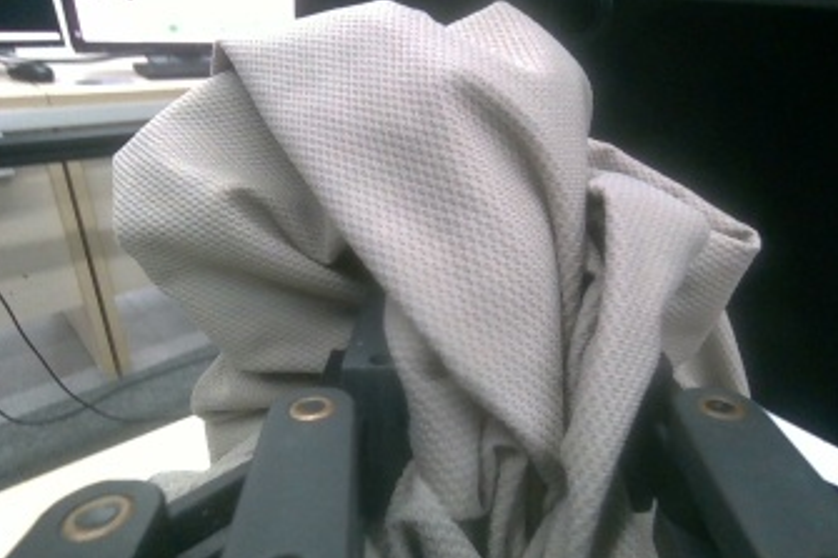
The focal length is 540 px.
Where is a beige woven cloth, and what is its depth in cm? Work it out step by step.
Position in the image: (378, 133)
Endpoints: (203, 85), (616, 464)
Apparent span = √((616 - 203)² + (464 - 85)²) = 561 px
True span ≈ 9.1 cm
Distance from the camera = focal length · true span / apparent span = 540 · 9.1 / 561 = 8.8 cm
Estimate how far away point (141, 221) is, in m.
0.09
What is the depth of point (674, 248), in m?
0.09
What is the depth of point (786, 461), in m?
0.06
